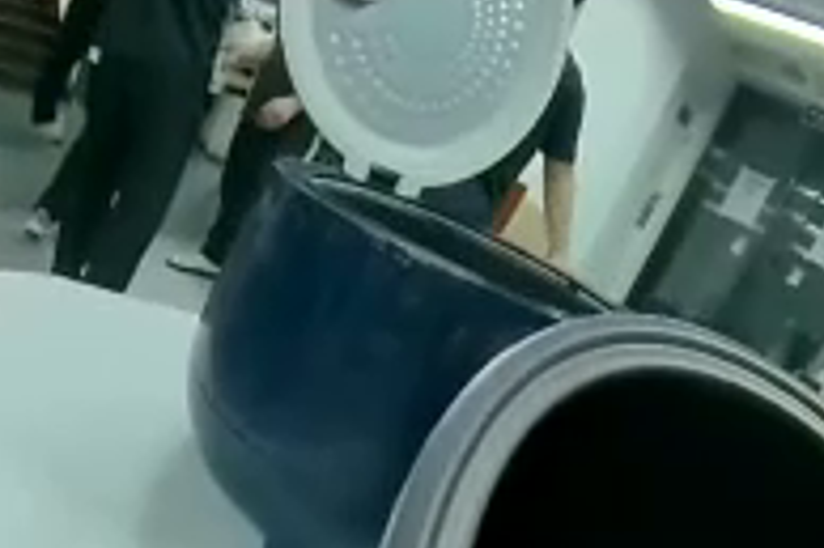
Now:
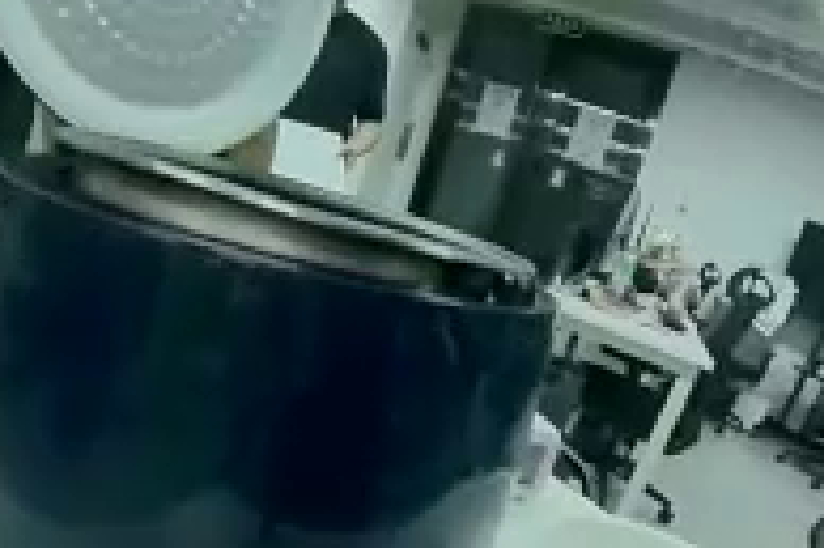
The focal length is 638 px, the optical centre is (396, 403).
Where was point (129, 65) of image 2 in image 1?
[383, 107]
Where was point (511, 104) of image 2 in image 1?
[763, 193]
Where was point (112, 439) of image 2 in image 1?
[307, 354]
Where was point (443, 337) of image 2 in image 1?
moved
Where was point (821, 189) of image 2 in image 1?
out of view
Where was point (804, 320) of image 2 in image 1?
out of view
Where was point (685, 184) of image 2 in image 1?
out of view
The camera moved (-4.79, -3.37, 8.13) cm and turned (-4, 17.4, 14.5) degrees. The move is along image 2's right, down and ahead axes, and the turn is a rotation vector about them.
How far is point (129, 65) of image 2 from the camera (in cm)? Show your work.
Same point in image 1: (383, 107)
Lens distortion: too large to triangulate
Depth ≈ 33.9 cm
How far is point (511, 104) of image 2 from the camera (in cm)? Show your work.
Same point in image 1: (763, 193)
Lens distortion: too large to triangulate
Depth ≈ 488.1 cm
